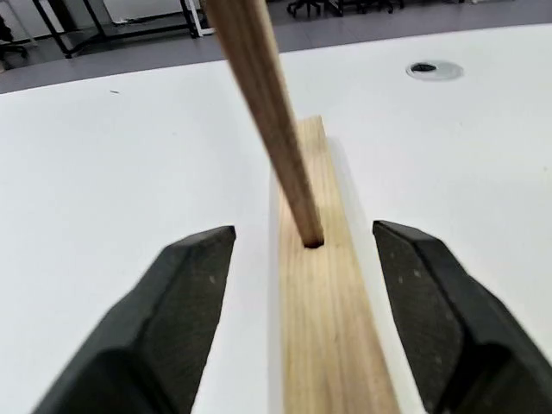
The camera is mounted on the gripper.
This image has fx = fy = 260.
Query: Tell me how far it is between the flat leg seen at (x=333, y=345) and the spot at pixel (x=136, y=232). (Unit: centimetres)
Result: approx. 15.7 cm
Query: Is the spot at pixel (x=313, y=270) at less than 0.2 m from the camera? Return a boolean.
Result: true
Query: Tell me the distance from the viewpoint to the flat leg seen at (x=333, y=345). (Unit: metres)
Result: approx. 0.101 m
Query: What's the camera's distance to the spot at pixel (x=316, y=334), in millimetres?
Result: approx. 105 mm
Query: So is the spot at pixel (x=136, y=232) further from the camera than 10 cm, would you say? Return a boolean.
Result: true
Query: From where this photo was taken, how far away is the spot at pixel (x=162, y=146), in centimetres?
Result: approx. 26.1 cm
